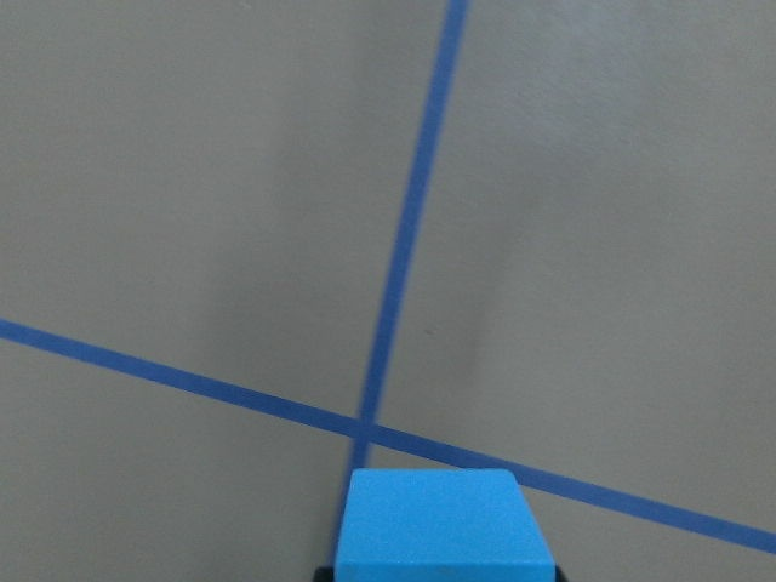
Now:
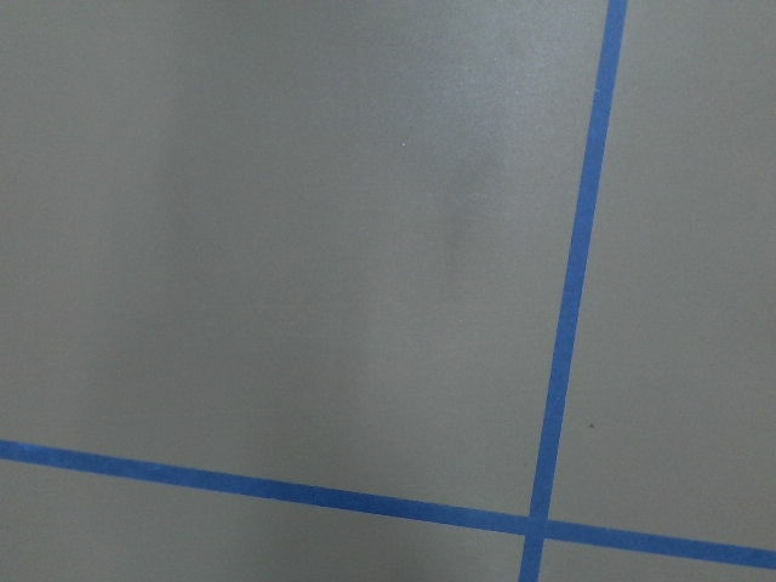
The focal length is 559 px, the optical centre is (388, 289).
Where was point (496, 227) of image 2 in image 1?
[348, 107]
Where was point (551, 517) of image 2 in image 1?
[375, 421]
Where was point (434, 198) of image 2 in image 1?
[285, 71]
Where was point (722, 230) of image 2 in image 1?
[602, 128]
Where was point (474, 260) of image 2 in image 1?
[321, 141]
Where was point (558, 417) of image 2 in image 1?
[394, 318]
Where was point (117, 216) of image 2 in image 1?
out of view
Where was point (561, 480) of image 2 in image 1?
[392, 384]
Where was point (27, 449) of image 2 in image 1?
out of view
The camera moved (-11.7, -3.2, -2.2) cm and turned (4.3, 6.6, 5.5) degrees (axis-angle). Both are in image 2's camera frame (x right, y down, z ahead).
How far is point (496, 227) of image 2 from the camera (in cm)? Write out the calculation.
Same point in image 1: (348, 107)
Lens distortion: small
Without the rotation = (348, 107) rotated by (-4.3, -6.6, -5.5) degrees = (269, 157)
Disparity in x = 269 − 496 = -227 px
Pixels from centre = 269 − 388 = -119 px
Depth = (focal length × move right − pixels from centre × move ahead) / disparity = (559 × (-11.7) − (-119) × (-2.2)) / (-227) = (-6540.3 − 261.8) / (-227) = -6802.1 / (-227) = 30.0 cm
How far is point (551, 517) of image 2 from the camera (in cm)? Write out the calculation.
Same point in image 1: (375, 421)
Lens distortion: small
Without the rotation = (375, 421) rotated by (-4.3, -6.6, -5.5) degrees = (324, 471)
Disparity in x = 324 − 551 = -227 px
Pixels from centre = 324 − 388 = -64 px
Depth = (focal length × move right − pixels from centre × move ahead) / disparity = (559 × (-11.7) − (-64) × (-2.2)) / (-227) = (-6540.3 − 140.8) / (-227) = -6681.1 / (-227) = 29.4 cm
